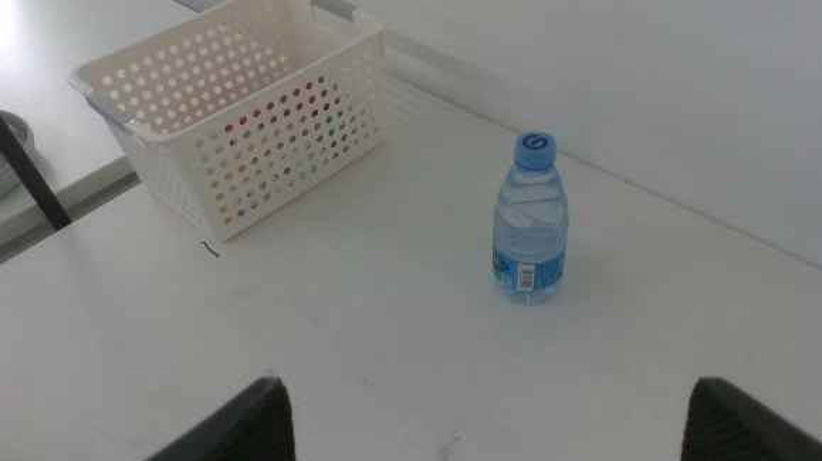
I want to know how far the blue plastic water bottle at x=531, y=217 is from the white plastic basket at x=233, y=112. Going straight from the blue plastic water bottle at x=531, y=217 to the white plastic basket at x=233, y=112 covers 27.6 centimetres.
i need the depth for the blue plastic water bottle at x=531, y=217 Along the camera's viewing axis, the blue plastic water bottle at x=531, y=217 is 51.5 centimetres out.
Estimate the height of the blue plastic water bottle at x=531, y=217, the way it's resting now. The blue plastic water bottle at x=531, y=217 rises 17.2 centimetres from the table.
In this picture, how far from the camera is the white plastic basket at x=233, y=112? The depth of the white plastic basket at x=233, y=112 is 56.3 centimetres.
